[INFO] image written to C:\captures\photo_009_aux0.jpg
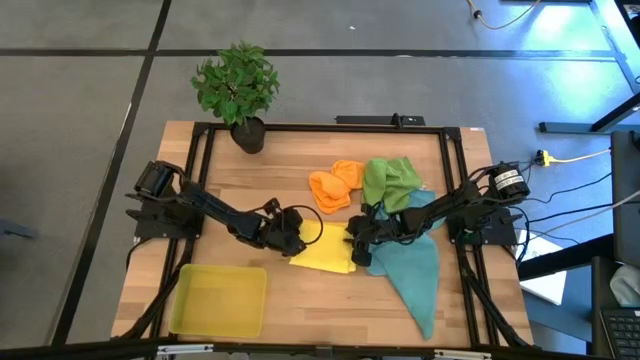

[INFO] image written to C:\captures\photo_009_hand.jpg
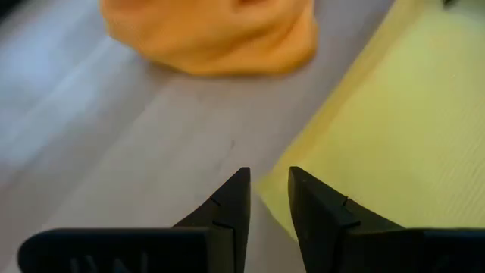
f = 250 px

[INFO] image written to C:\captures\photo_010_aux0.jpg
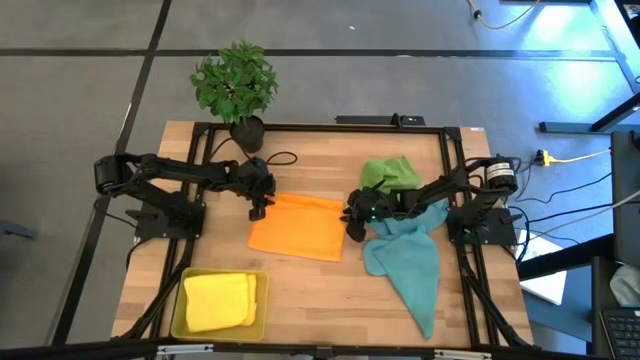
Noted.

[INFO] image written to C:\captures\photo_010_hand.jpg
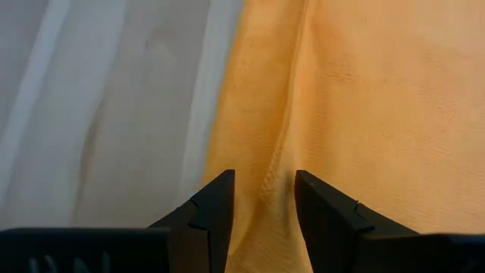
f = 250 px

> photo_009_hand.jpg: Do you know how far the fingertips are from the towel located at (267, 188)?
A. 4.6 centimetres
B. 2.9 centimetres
B
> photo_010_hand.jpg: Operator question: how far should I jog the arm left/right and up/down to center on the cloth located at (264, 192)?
0.1 centimetres left, 0.7 centimetres down
